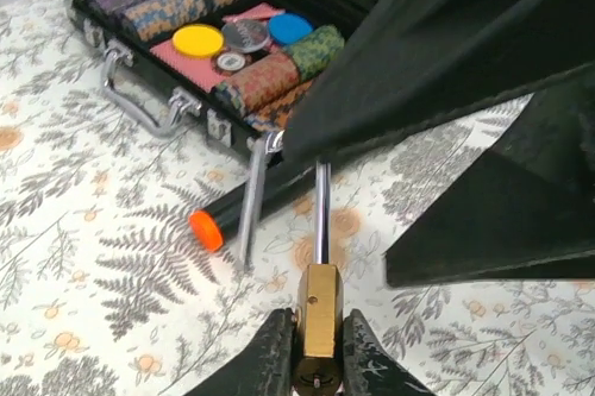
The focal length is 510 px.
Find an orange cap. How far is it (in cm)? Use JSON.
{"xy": [200, 220], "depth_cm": 38.3}
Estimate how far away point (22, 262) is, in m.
0.380
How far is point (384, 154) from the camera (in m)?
0.487
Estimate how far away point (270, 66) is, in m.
0.469
